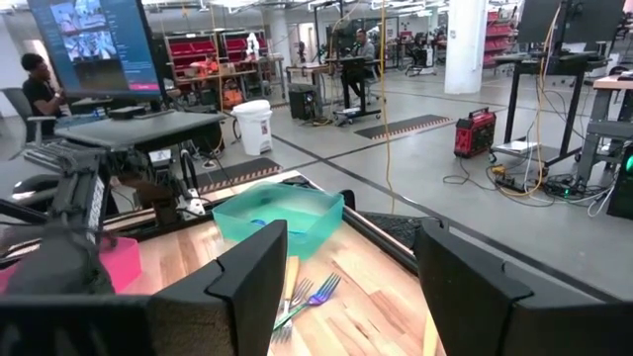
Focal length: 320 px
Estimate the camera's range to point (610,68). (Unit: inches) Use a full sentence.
The distance between the lens and point (610,68) is 114.3 inches.

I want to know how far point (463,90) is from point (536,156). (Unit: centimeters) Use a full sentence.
The distance of point (463,90) from point (536,156) is about 277.2 centimeters.

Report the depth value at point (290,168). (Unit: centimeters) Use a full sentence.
Point (290,168) sits 368.9 centimeters from the camera.

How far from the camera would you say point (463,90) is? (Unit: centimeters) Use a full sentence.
The camera sees point (463,90) at a depth of 559.0 centimeters.

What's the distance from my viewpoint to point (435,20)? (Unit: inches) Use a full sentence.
The camera sees point (435,20) at a depth of 242.1 inches.

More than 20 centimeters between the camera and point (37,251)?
Yep.

